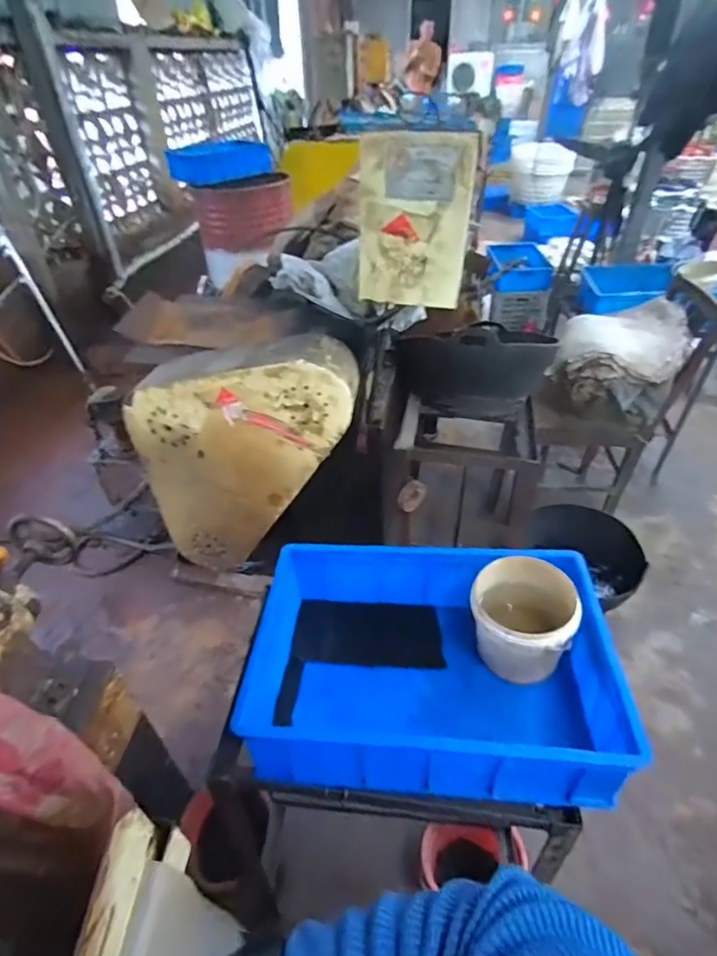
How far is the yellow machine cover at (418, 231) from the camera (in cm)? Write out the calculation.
Edges: (420, 131), (420, 307)
Real span ≈ 32.5 cm
Span in pixels = 307 − 131 = 176 px
Focal length ≈ 510 px
Distance from the camera = focal length × real span ÷ span in pixels = 510 × 32.5 ÷ 176 = 94.2 cm
